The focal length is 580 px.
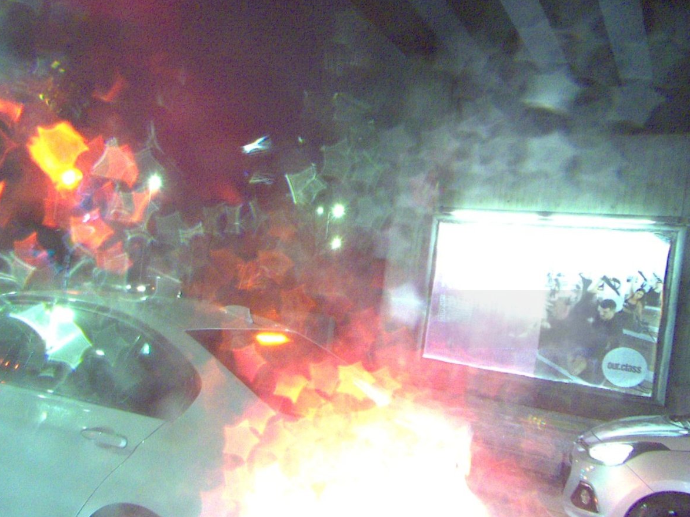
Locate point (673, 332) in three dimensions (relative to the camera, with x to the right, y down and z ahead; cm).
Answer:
(499, 113, 975)

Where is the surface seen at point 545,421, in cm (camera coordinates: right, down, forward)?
(315, 252, 969)

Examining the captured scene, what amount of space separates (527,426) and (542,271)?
295cm

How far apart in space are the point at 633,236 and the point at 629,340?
5.25 ft

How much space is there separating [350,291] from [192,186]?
15933mm

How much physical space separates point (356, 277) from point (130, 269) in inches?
2079

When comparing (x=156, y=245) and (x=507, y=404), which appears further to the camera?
(x=156, y=245)

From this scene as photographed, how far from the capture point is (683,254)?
390 inches

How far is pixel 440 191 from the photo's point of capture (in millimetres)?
11430

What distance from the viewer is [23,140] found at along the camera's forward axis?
214 feet

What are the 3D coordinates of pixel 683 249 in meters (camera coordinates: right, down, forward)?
(5.14, -0.09, 9.86)

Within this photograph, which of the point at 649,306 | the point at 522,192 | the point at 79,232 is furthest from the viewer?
the point at 79,232

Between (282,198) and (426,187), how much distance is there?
26.0 meters

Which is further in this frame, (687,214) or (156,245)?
(156,245)

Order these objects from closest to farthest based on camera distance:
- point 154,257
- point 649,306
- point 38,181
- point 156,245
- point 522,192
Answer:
point 649,306, point 522,192, point 38,181, point 154,257, point 156,245

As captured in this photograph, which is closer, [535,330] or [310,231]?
[535,330]

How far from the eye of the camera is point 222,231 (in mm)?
28758

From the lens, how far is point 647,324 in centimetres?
989

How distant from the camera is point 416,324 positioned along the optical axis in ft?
37.1

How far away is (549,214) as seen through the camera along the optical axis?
396 inches

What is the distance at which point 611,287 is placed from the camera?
10.1 meters

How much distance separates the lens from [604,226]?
1027 centimetres

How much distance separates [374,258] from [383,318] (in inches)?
235
